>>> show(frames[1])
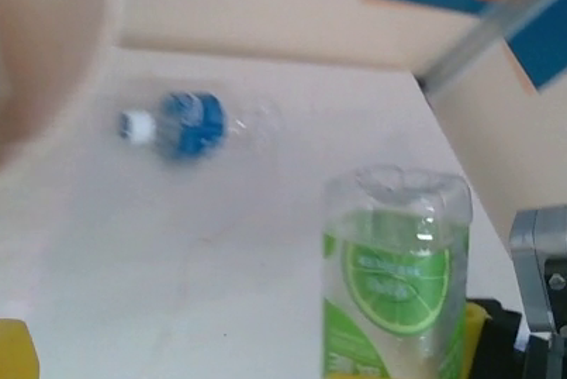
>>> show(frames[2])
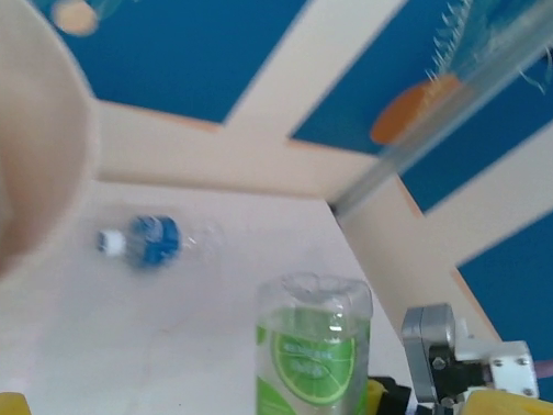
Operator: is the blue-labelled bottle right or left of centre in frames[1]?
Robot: left
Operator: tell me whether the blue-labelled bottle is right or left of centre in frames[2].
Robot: left
